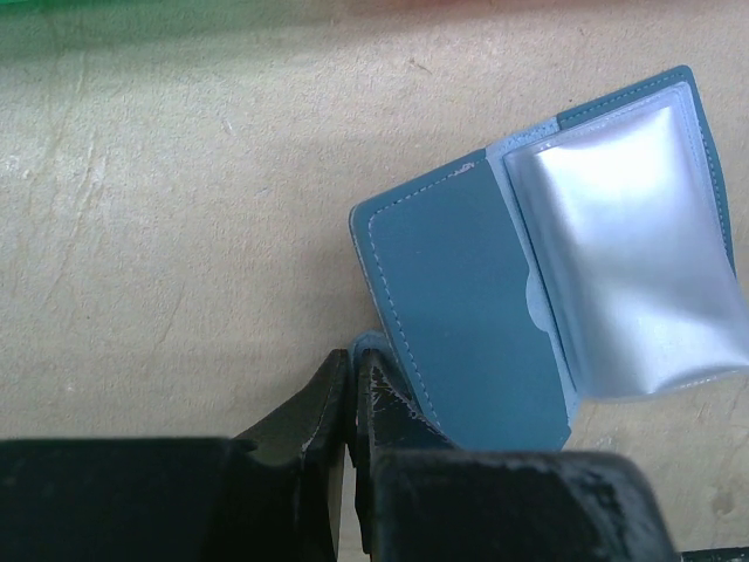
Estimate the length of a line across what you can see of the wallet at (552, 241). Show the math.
True span ≈ 9.8 cm
Opposite edges: (508, 137), (620, 398)
Span in the image = sqrt((620 - 508)^2 + (398 - 137)^2) = 284 px
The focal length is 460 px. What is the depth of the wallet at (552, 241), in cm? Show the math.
Distance from the camera = focal length * true span / span in the image = 460 * 9.8 / 284 = 15.9 cm
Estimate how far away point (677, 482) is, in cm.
19.9
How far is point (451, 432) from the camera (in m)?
0.122
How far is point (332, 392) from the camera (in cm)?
10.2
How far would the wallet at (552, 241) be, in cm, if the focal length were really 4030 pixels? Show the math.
Distance from the camera = focal length * true span / span in the image = 4030 * 9.8 / 284 = 139.1 cm
